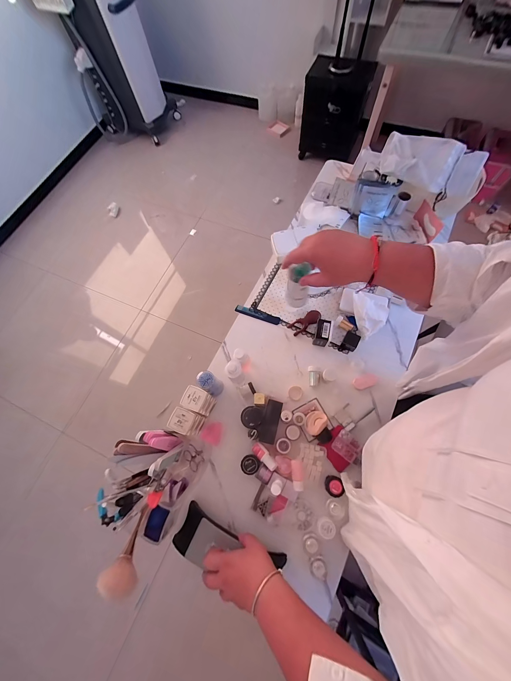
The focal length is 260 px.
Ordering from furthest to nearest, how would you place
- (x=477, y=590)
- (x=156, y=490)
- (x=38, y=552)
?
(x=38, y=552) → (x=156, y=490) → (x=477, y=590)

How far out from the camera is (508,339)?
0.279 meters

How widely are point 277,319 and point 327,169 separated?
0.594m

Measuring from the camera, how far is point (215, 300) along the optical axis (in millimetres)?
1559

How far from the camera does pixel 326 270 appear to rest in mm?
393

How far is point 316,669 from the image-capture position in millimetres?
288

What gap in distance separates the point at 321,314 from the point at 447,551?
1.835ft

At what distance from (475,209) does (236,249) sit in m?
1.574

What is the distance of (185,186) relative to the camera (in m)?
1.906

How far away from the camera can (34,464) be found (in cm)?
166.6

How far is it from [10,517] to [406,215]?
8.363 feet

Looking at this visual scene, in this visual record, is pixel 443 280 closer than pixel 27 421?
Yes

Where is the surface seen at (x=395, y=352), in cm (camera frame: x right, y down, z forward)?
(34.9, 2.9, 64.0)

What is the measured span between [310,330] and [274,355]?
0.118 m

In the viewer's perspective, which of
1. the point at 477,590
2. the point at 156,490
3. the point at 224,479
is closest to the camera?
the point at 477,590

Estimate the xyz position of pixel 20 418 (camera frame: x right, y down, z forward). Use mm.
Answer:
(-1497, 496, 1630)

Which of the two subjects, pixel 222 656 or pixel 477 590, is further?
pixel 222 656

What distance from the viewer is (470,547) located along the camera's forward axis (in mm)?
185

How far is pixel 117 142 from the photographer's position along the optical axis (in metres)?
2.127

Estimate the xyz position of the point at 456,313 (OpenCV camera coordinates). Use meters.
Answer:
(0.287, -0.038, 0.365)

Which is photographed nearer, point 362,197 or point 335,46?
point 362,197

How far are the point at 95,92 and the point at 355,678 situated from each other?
2.980 meters

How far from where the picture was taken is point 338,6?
144.7cm
